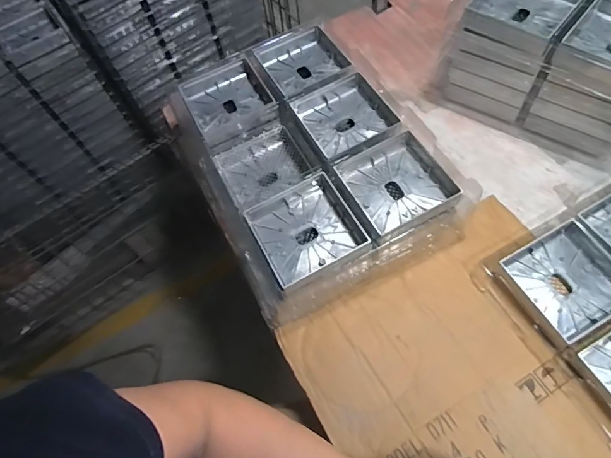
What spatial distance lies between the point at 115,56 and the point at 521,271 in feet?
3.463

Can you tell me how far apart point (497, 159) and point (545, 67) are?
160mm

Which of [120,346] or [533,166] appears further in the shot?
[120,346]

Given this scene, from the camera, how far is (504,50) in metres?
0.661

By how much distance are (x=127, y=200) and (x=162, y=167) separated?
0.658 ft

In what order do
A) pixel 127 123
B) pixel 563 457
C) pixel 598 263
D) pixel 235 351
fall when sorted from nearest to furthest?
pixel 563 457, pixel 598 263, pixel 127 123, pixel 235 351

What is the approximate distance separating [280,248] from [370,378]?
22.3 cm

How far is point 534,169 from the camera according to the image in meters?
0.711

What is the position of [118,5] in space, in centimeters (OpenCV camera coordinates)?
(-44.3, -53.1, 98.6)

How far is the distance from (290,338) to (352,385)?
0.364 feet

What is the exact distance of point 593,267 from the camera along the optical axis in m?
0.604

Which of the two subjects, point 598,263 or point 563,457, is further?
point 598,263

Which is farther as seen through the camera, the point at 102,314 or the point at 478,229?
the point at 102,314

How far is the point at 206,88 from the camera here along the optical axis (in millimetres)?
776

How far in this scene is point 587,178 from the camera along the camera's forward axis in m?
0.697

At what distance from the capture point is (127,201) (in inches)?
47.69

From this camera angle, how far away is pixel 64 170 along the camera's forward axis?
4.020 ft

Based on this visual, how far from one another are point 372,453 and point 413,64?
2.383ft

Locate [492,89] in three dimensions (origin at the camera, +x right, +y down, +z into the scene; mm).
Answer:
(327, -243, 726)

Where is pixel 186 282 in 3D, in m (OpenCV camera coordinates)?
(-0.426, 0.191, 1.488)

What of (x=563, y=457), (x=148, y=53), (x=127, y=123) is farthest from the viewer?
(x=127, y=123)

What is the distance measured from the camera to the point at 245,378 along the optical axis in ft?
4.482

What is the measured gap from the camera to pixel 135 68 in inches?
44.52
